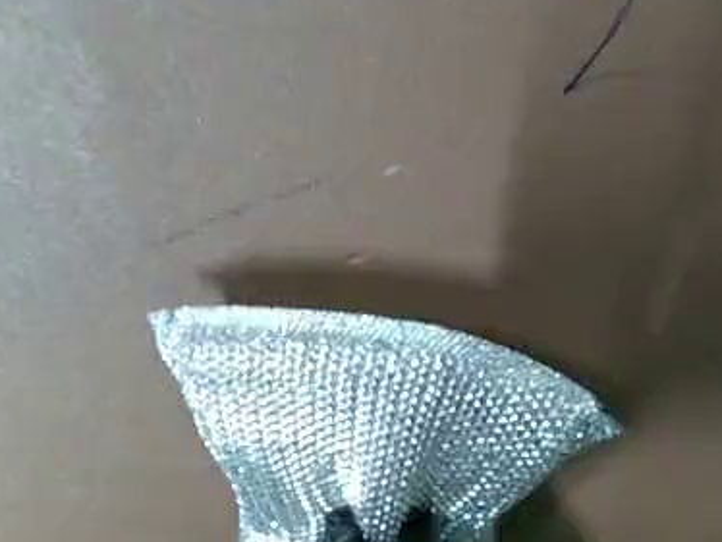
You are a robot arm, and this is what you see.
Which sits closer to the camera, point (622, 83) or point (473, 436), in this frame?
point (622, 83)
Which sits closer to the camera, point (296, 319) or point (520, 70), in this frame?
point (520, 70)
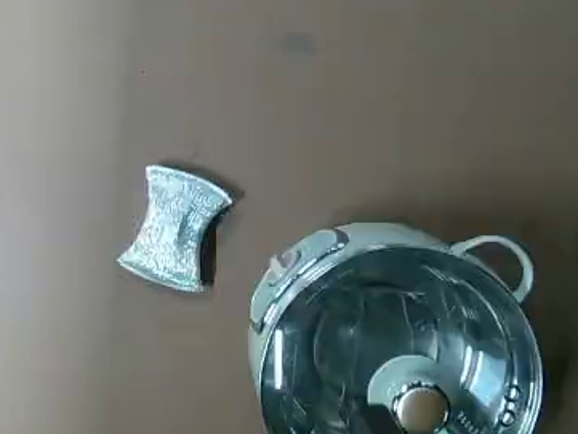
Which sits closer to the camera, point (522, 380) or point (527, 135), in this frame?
point (522, 380)
